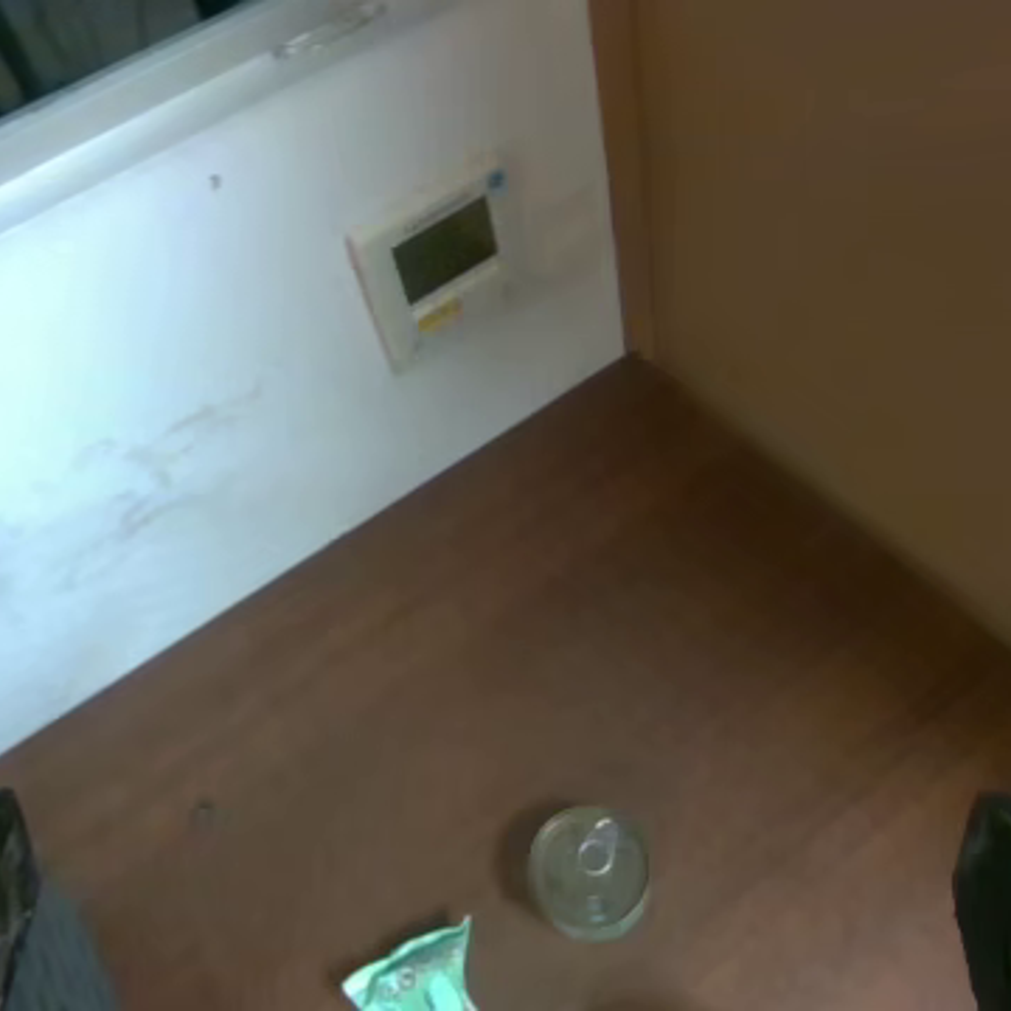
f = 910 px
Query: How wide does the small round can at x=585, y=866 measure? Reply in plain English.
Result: Width-wise, the small round can at x=585, y=866 comes in at 7.2 centimetres.
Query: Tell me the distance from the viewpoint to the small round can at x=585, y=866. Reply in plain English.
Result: Along the camera's viewing axis, the small round can at x=585, y=866 is 56.3 centimetres out.
